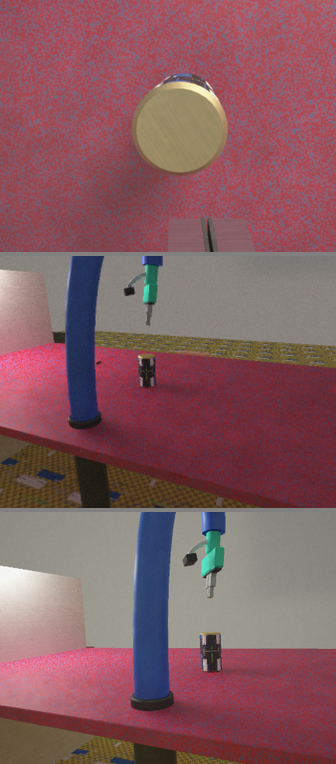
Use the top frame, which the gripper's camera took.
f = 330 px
Looking through the camera, the can near (x=180, y=125) is about 0.220 m away.
The depth of the spot at pixel (x=36, y=15) is 0.332 m.
The vector from the spot at pixel (x=312, y=122) to the can near (x=180, y=125) has a length of 0.179 m.
The photo places the spot at pixel (x=63, y=31) at a depth of 0.333 m.
The z-distance from the camera to the spot at pixel (x=70, y=4) is 0.327 m.
The distance between the camera and the spot at pixel (x=312, y=122) comes out to 0.334 m.
The spot at pixel (x=7, y=39) is at a depth of 0.339 m.
Judging by eye, the spot at pixel (x=202, y=45) is 0.326 m from the camera.
